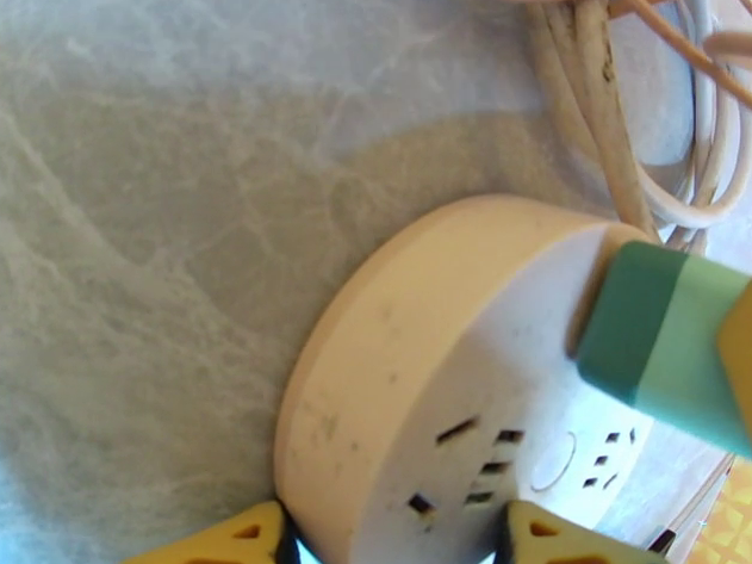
Right now, the round white socket is 3.9 centimeters from the gripper tips.
To center the teal plug at (648, 353) on the tool axis, the gripper moves 3.7 centimeters right and 4.3 centimeters up.
